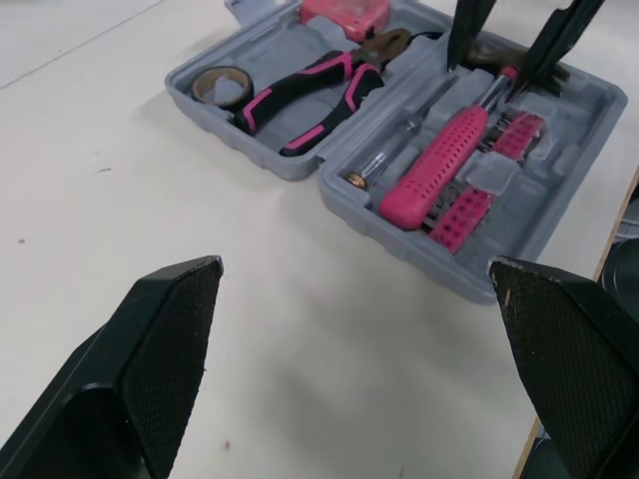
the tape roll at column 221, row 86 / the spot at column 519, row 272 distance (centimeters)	24.2
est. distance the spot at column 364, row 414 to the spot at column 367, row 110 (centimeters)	17.6
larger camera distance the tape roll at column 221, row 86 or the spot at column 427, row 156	tape roll at column 221, row 86
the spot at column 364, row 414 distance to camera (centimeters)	17.0
